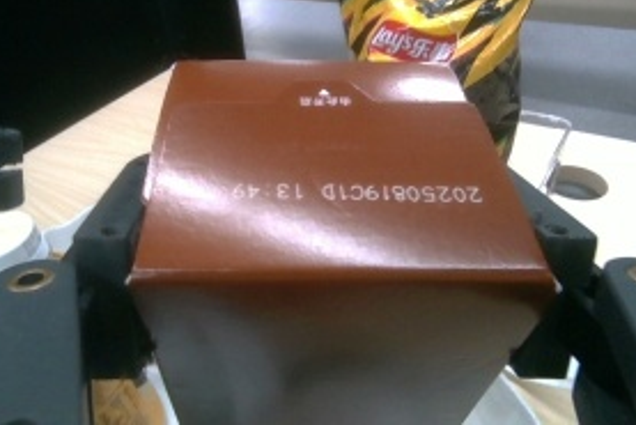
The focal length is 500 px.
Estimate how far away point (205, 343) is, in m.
0.074
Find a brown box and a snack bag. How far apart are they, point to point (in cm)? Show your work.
Brown box: at (343, 281), depth ≈ 6.3 cm
Snack bag: at (414, 21), depth ≈ 33.4 cm
Difference in the image plane ≈ 13.6 cm
Depth difference = 33.4 - 6.3 = 27.1 cm
Total distance = √(difference in the image plane² + depth difference²) = √(13.6² + 27.1²) = 30.3 cm
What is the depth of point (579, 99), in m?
1.647
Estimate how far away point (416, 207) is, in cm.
7.1
